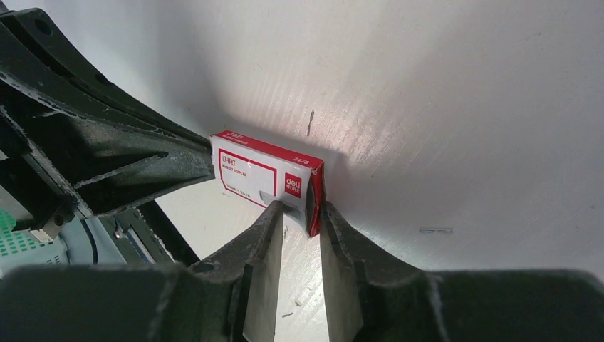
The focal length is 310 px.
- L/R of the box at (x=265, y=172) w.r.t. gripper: left
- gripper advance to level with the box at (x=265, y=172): 1.2 centimeters
